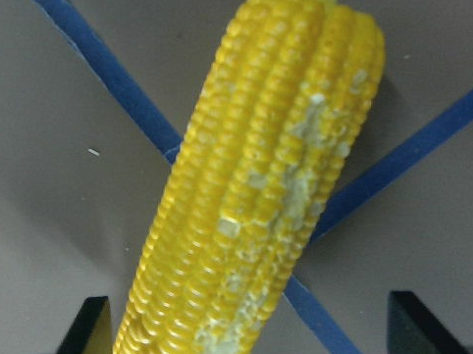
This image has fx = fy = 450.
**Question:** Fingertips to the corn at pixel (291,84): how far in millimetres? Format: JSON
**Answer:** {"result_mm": 81}

